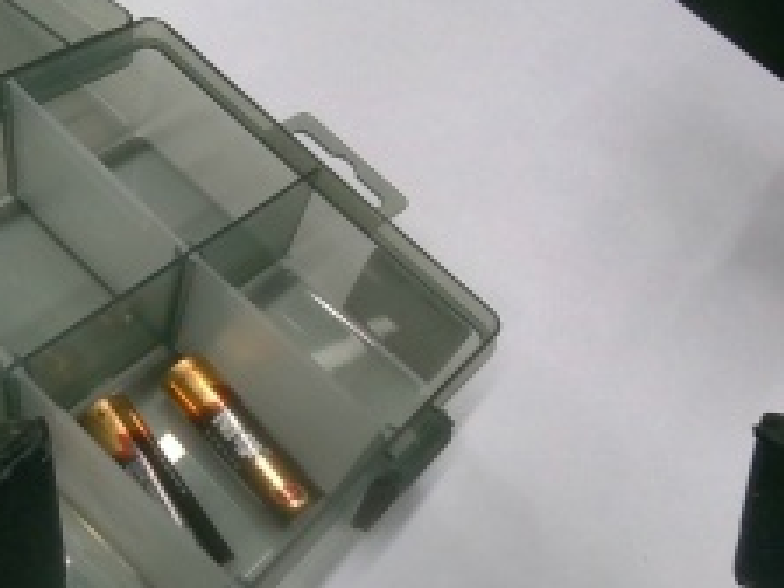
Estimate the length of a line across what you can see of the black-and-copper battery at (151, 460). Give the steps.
Physical size ≈ 4.4 cm
Endpoints: (97, 404), (223, 535)
Apparent size = √((223 − 97)² + (535 − 404)²) = 182 px
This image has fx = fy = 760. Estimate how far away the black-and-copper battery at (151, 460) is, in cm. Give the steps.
Depth = focal length × physical size / apparent size = 760 × 4.4 / 182 = 18.4 cm
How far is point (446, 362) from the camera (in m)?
0.210
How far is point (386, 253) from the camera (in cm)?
20.3
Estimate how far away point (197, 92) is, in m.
0.210
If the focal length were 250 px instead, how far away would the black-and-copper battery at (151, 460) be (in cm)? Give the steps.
Depth = focal length × physical size / apparent size = 250 × 4.4 / 182 = 6.0 cm
